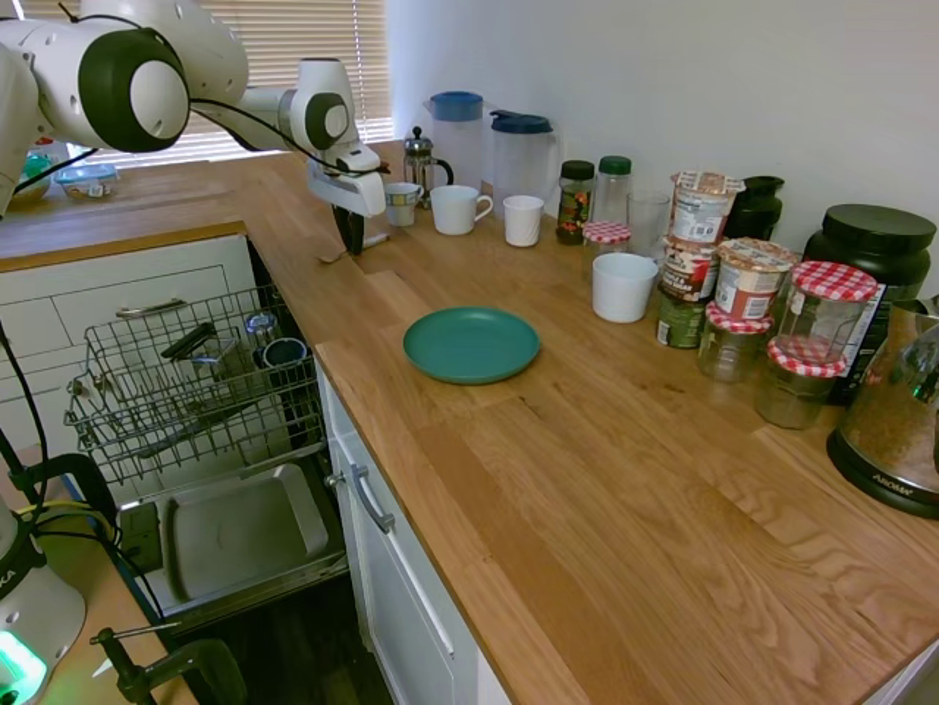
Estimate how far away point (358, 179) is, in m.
0.985
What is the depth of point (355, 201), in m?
1.030
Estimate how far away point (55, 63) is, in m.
0.501
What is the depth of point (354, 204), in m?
1.038
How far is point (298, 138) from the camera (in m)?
0.889
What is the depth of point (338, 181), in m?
1.046
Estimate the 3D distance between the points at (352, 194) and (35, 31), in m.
0.544
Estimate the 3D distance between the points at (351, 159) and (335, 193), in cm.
10.4
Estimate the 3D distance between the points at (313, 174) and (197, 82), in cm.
44.6
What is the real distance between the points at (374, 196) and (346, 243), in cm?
16.8
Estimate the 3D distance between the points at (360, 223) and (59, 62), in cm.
60.6
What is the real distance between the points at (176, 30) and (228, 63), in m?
0.075
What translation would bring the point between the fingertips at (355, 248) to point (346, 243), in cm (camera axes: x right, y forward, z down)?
-1.8, 0.0, -1.2
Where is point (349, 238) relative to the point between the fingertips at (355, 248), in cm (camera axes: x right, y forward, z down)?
-1.2, 0.1, -2.1
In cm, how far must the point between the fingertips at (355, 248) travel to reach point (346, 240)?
2.4
